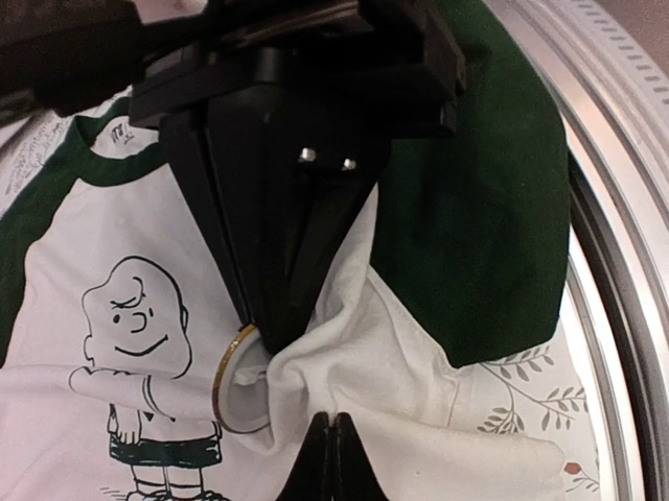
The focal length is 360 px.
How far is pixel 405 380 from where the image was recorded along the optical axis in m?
0.12

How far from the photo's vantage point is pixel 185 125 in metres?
0.09

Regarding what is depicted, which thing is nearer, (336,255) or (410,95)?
(410,95)

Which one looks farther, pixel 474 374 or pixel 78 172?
pixel 78 172

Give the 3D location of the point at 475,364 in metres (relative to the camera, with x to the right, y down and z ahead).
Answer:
(0.062, 0.052, 0.140)

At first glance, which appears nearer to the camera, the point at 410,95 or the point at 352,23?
the point at 352,23

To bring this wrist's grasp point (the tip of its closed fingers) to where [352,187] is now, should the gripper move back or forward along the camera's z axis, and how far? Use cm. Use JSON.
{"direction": "forward", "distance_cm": 2.0}

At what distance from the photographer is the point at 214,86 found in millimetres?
77

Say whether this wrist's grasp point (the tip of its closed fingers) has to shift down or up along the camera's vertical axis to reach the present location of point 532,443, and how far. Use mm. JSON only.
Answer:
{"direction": "down", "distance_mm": 25}

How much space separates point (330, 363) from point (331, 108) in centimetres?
7.1

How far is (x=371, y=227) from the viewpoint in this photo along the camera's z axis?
0.12 m

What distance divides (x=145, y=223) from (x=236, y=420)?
153 mm

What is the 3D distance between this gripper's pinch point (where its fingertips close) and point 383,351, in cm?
3.1

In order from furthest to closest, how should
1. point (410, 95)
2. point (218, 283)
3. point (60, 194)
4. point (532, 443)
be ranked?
point (60, 194) → point (218, 283) → point (532, 443) → point (410, 95)

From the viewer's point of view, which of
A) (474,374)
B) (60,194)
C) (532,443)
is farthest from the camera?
(60,194)

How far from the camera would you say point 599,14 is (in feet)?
0.63

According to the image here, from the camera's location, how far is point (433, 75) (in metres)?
0.07

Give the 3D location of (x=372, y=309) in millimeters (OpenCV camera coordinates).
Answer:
(14, 23, 123)

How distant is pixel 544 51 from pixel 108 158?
336mm

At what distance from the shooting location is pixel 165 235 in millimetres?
199

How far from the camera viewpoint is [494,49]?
14.5 cm

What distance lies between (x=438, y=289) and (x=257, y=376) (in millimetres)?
83

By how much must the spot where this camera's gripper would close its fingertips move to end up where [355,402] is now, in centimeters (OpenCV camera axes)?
(0.7, -0.3, 1.2)

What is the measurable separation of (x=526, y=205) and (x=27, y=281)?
35.5 cm

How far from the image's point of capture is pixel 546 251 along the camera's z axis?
5.08 inches

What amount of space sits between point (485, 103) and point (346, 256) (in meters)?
0.10

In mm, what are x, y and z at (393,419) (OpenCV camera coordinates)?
(20, 57, 106)
